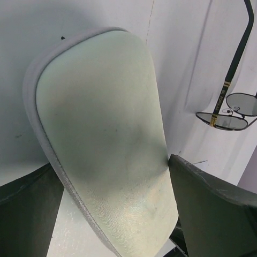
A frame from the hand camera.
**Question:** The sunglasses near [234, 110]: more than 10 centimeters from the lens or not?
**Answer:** Yep

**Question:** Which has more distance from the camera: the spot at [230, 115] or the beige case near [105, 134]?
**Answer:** The spot at [230, 115]

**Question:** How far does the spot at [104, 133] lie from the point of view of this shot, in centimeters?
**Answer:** 10.0 centimeters

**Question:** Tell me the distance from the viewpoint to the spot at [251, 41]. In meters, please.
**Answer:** 0.311 meters

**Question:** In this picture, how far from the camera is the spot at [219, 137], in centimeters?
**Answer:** 38.0 centimeters

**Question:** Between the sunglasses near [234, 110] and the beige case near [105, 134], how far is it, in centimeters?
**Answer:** 24.6 centimeters

